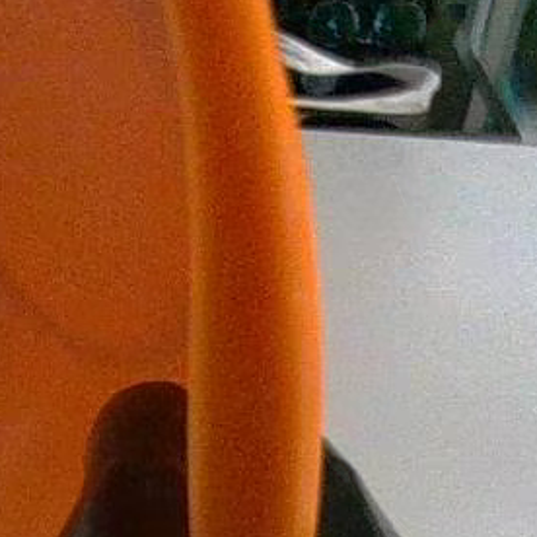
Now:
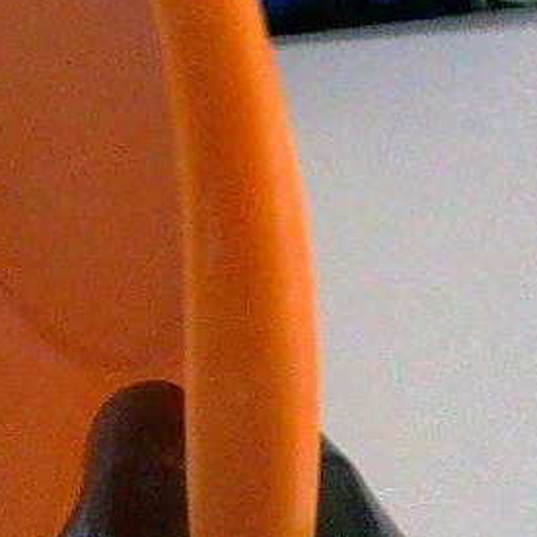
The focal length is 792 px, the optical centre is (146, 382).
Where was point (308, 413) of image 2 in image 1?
moved
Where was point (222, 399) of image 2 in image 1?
moved
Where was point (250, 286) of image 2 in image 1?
moved
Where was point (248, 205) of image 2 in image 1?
moved
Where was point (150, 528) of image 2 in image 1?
on the gripper
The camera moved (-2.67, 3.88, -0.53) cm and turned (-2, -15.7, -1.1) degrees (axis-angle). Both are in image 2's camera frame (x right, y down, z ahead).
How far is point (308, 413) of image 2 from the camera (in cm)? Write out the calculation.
Same point in image 1: it moved, so can't triangulate
Depth by eye: about 5.8 cm
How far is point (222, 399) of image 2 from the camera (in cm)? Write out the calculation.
Same point in image 1: it moved, so can't triangulate
Depth by eye: about 5.7 cm
